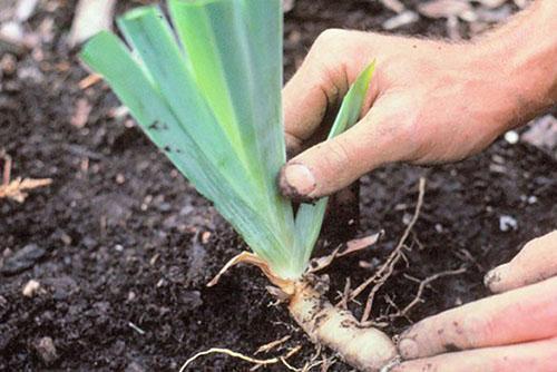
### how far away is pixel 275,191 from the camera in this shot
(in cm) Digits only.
61.1

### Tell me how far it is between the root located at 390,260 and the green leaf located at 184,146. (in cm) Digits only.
14.2

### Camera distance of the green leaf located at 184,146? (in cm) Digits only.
57.9

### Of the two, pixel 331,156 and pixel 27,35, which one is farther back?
pixel 27,35

